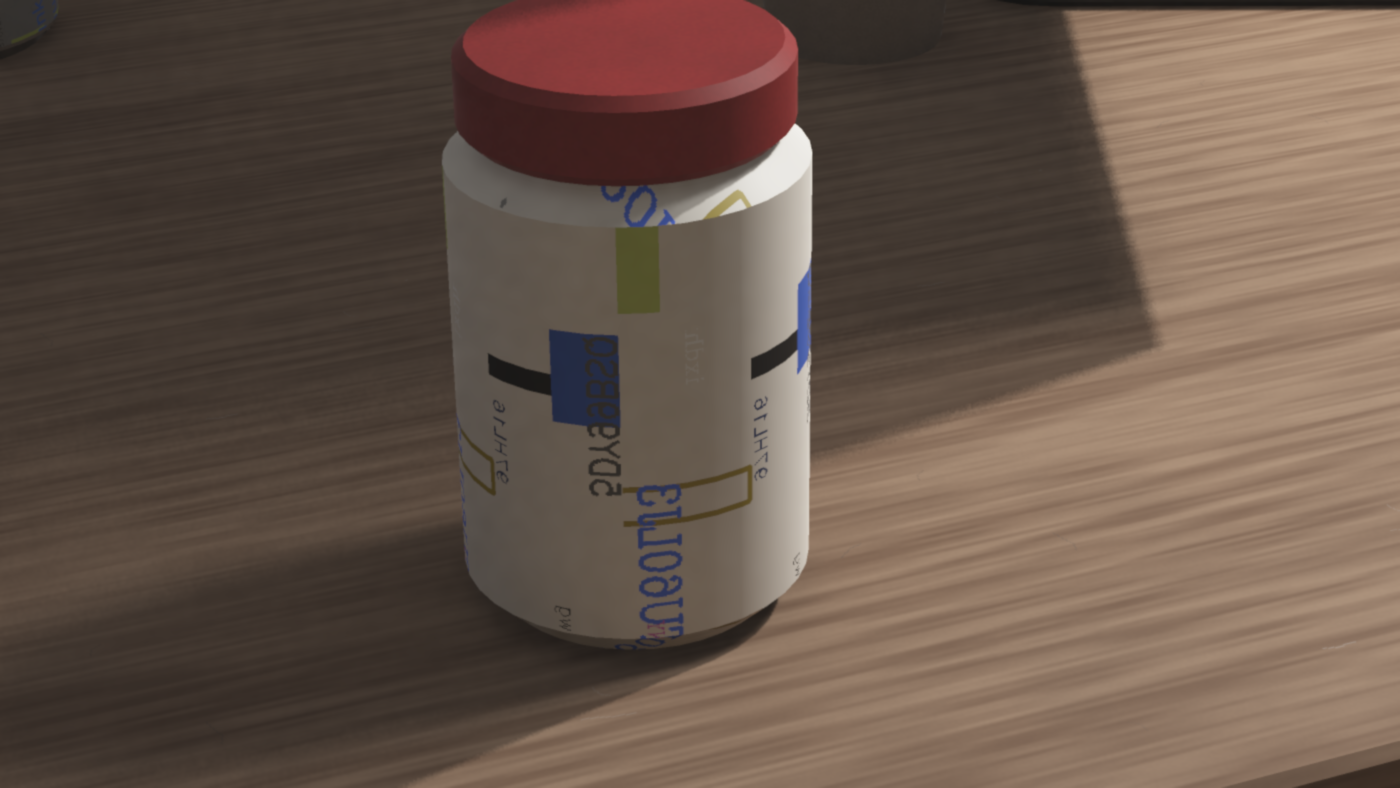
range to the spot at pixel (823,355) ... 56.2 cm
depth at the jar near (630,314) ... 42.8 cm
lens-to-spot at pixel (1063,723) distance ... 44.3 cm
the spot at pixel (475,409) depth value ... 45.2 cm
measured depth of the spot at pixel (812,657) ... 46.1 cm
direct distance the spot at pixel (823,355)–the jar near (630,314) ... 13.9 cm
